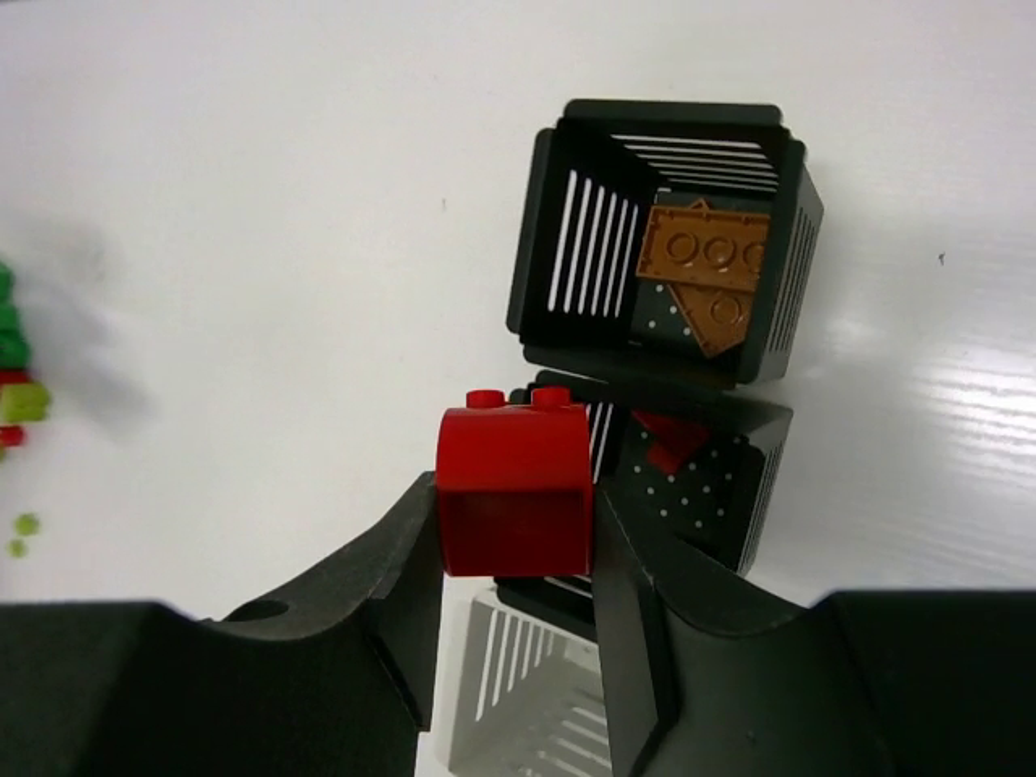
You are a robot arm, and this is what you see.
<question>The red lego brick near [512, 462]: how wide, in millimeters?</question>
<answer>32 millimeters</answer>
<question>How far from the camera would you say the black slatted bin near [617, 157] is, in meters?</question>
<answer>0.238 meters</answer>
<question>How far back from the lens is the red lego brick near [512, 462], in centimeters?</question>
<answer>13.3 centimeters</answer>
